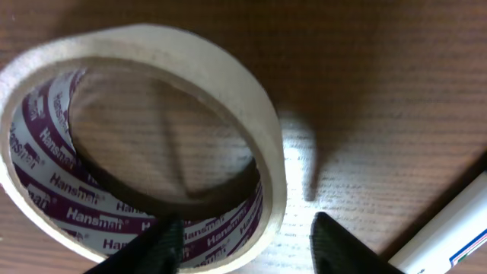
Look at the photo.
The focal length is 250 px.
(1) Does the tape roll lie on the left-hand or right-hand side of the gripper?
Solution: left
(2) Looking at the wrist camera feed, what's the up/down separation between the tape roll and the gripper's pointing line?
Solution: 6.6 centimetres up
